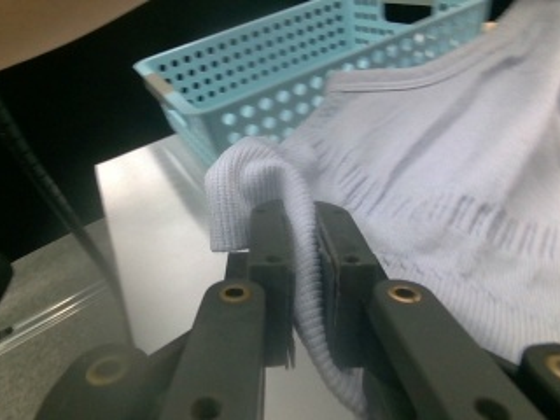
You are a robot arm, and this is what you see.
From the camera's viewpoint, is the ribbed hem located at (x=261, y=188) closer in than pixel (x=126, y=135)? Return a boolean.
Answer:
True
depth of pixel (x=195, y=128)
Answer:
29.5 centimetres.
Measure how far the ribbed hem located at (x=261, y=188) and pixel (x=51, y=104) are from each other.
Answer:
128.3 centimetres.
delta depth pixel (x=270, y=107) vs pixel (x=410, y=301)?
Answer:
21.1 centimetres.
